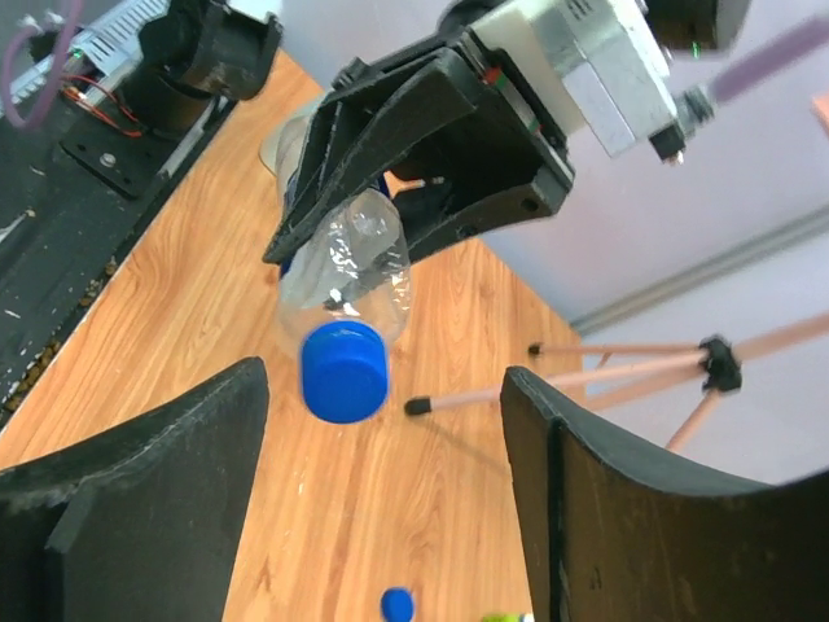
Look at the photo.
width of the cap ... 2.9cm.
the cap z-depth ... 17.7cm.
